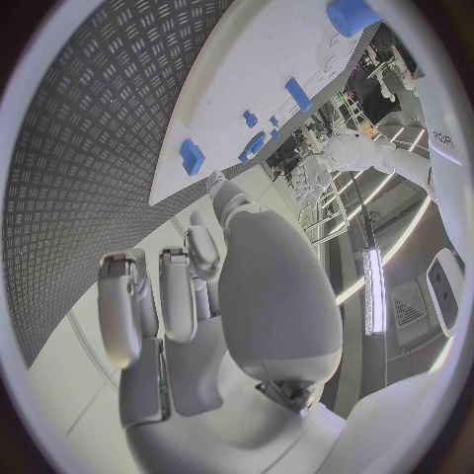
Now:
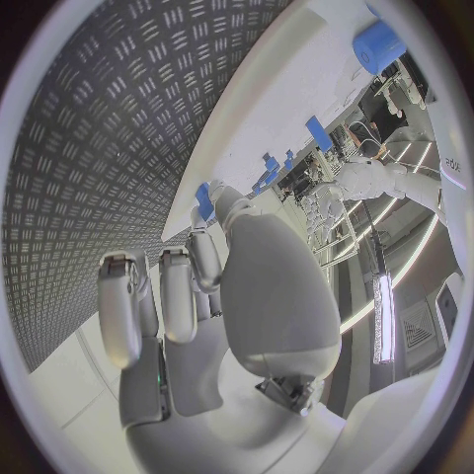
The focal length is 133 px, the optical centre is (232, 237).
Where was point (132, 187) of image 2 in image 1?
[119, 139]
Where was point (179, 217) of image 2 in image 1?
[164, 181]
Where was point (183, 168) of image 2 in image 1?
[166, 124]
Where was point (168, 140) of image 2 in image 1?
[152, 93]
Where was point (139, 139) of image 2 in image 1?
[126, 91]
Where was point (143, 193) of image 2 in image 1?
[129, 147]
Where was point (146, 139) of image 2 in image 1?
[132, 91]
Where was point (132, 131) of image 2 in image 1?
[121, 83]
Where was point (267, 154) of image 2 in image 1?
[248, 113]
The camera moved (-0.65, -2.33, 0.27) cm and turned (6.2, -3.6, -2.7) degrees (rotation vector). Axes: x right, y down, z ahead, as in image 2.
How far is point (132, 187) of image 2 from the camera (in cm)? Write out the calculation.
In image 1: (119, 139)
Lens distortion: too large to triangulate
Estimated depth: about 6.8 cm
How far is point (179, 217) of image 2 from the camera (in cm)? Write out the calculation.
In image 1: (164, 181)
Lens distortion: too large to triangulate
Estimated depth: about 14.8 cm
